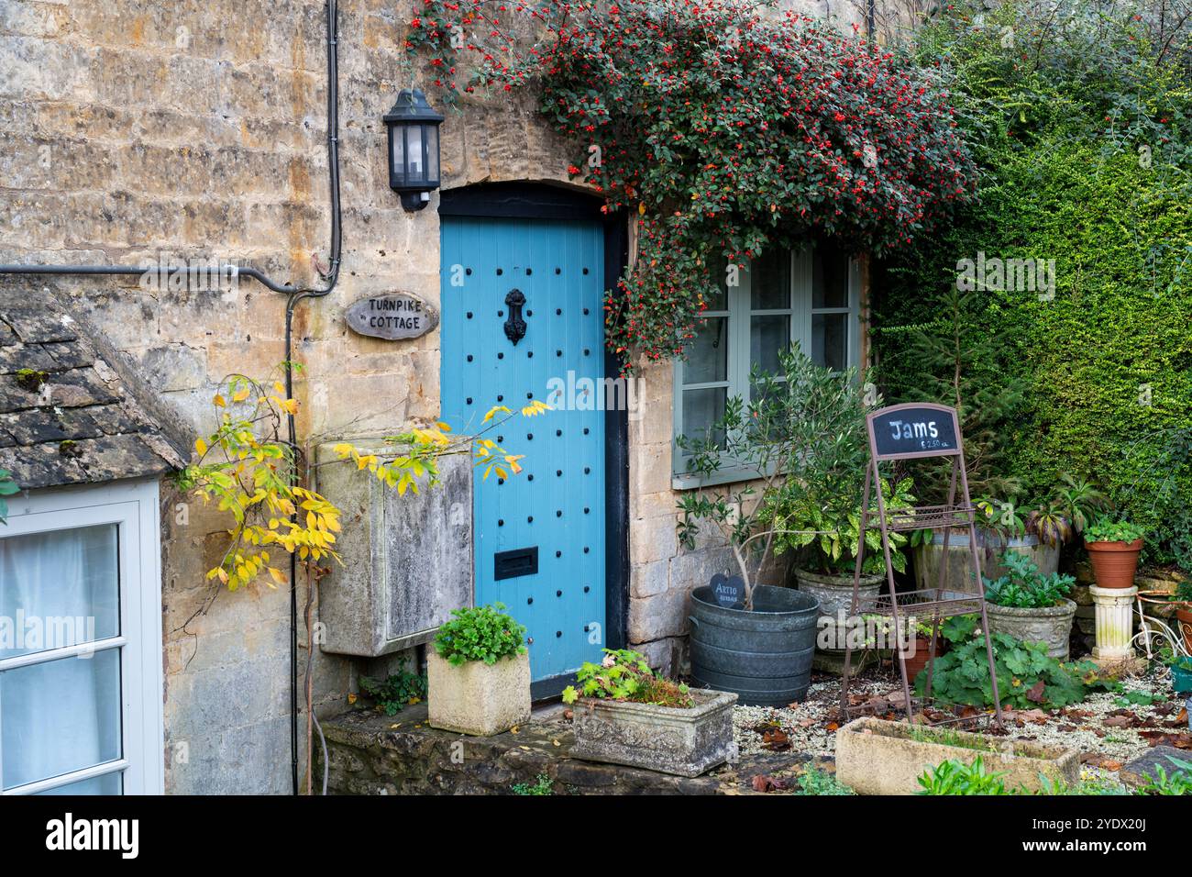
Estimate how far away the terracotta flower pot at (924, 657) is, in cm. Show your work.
Opposite edges: (907, 677), (943, 642)
Actual size ≈ 29.3 cm
Size in pixels = √((943 - 907)² + (677 - 642)²) = 50 px
Focal length ≈ 1310 px
Depth = focal length × actual size / size in pixels = 1310 × 29.3 / 50 = 767.7 cm
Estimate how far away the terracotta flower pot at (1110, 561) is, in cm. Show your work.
Opposite edges: (1084, 547), (1142, 547)
Actual size ≈ 34.7 cm
Size in pixels = 1142 - 1084 = 58 px
Depth = focal length × actual size / size in pixels = 1310 × 34.7 / 58 = 783.7 cm
